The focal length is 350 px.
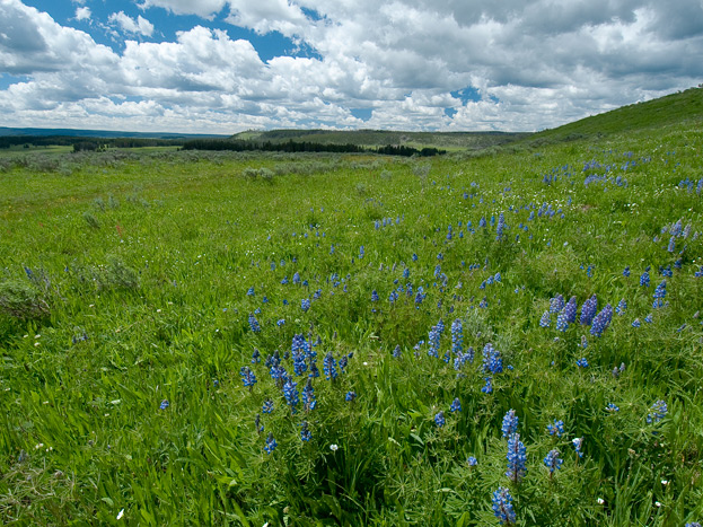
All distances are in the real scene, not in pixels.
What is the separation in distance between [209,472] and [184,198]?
51.0 feet

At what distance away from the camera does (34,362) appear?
3.48m

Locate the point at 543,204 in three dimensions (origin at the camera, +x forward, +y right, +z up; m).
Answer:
(6.68, 3.67, 1.12)

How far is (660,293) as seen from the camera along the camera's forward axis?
2.97 meters

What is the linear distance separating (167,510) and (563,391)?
93.5 inches

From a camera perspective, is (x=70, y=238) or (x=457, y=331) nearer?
(x=457, y=331)

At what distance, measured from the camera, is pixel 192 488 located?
209 cm

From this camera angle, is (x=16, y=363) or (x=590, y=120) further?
(x=590, y=120)

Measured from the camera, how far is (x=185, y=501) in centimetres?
196

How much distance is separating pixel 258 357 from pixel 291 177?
18308 millimetres

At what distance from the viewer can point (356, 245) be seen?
6.23 meters

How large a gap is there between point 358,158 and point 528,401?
4093cm

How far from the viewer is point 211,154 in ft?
178

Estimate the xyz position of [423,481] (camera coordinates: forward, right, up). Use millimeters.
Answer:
(1832, 378, -1134)

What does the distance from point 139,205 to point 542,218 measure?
13233mm

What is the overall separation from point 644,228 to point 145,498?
680 centimetres

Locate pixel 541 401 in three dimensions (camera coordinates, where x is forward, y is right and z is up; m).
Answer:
(2.12, 1.15, -0.83)

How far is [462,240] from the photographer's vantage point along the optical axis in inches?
211

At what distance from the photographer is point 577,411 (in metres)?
2.11

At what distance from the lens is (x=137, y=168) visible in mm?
33146

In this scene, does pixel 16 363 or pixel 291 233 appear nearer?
pixel 16 363

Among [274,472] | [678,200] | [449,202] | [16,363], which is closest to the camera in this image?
[274,472]

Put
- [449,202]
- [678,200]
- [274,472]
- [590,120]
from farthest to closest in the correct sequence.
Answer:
[590,120]
[449,202]
[678,200]
[274,472]
